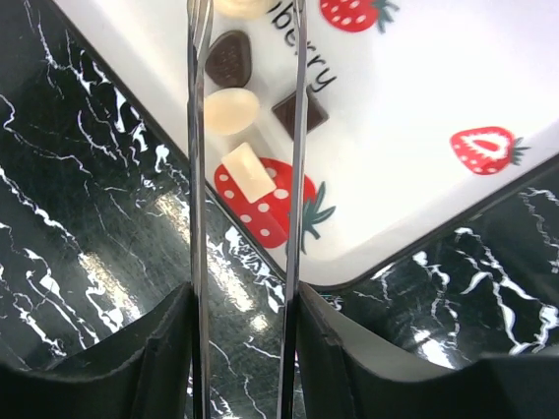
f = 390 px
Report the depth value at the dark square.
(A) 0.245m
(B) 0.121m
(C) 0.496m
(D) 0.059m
A
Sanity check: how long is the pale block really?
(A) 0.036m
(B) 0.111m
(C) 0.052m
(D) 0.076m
A
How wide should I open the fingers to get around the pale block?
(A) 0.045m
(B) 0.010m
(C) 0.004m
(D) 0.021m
D
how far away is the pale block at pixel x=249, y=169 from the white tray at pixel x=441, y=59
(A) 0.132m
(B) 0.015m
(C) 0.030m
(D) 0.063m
A
